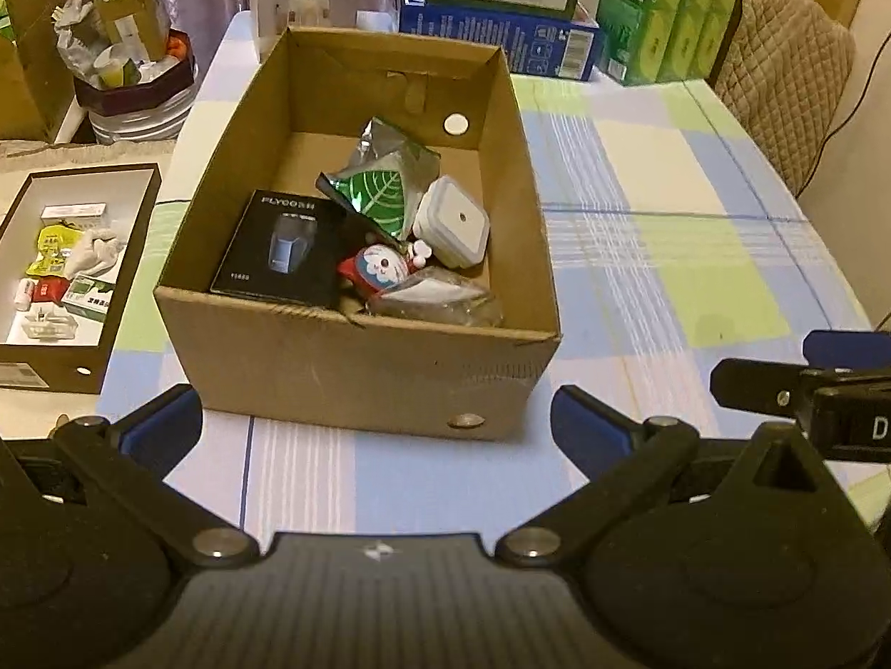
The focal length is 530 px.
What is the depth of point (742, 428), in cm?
35.4
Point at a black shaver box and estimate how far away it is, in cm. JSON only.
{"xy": [278, 248], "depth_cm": 38.0}
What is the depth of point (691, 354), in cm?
40.4
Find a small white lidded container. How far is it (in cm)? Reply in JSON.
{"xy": [453, 223], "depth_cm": 42.5}
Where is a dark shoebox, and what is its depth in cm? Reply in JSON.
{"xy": [73, 364], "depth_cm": 56.6}
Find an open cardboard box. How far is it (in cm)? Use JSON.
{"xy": [349, 373], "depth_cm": 28.9}
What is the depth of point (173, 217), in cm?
47.3
